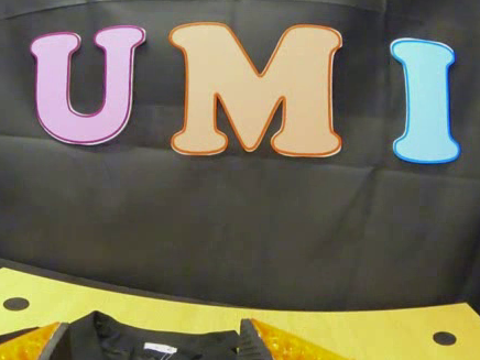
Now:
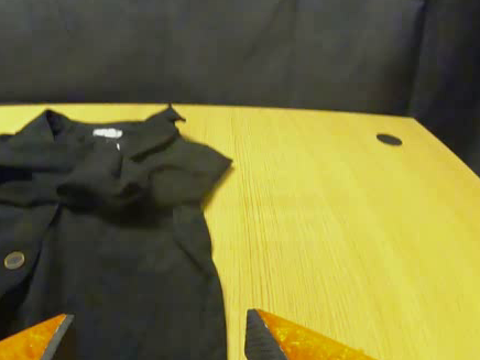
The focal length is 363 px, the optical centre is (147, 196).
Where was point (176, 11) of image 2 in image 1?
[242, 200]
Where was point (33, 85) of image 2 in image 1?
[74, 258]
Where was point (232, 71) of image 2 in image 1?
[294, 272]
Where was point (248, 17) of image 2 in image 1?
[320, 212]
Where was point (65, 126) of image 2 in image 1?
[113, 331]
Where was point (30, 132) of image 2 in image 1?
[68, 349]
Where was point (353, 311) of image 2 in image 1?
out of view
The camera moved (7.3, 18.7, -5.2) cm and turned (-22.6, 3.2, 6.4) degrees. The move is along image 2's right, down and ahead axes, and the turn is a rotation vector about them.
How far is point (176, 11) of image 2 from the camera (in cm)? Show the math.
In image 1: (242, 200)
Lens distortion: too large to triangulate
Depth by eye ≈ 71.2 cm
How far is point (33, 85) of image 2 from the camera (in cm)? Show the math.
In image 1: (74, 258)
Lens distortion: too large to triangulate
Depth by eye ≈ 88.0 cm
